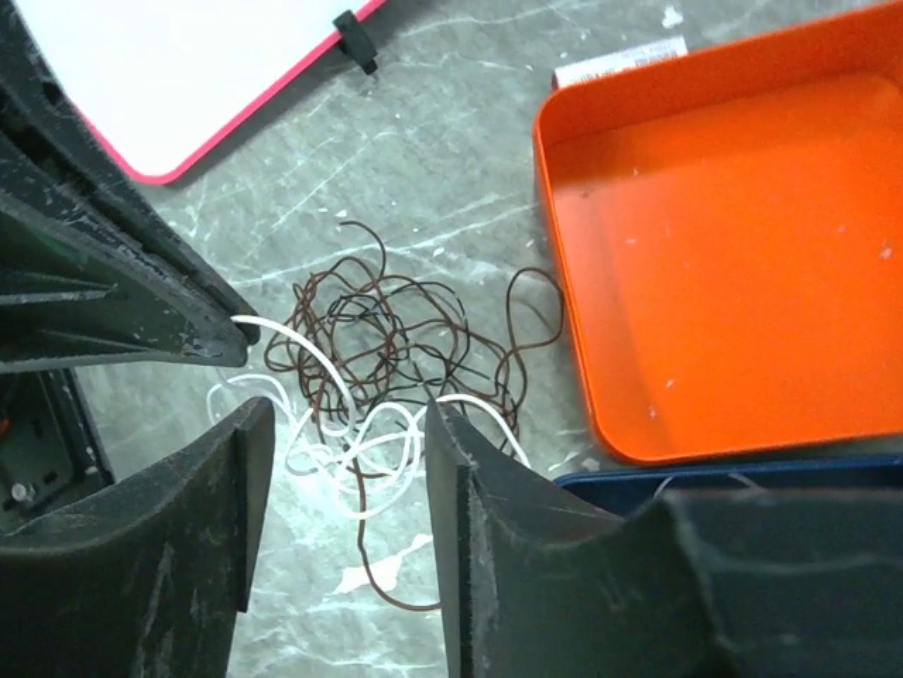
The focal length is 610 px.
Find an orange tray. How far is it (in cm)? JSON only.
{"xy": [749, 163], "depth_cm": 32.0}
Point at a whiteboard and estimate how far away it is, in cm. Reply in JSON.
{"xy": [168, 67], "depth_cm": 38.3}
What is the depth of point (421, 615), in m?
0.322
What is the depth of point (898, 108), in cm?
30.5
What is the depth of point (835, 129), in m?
0.312
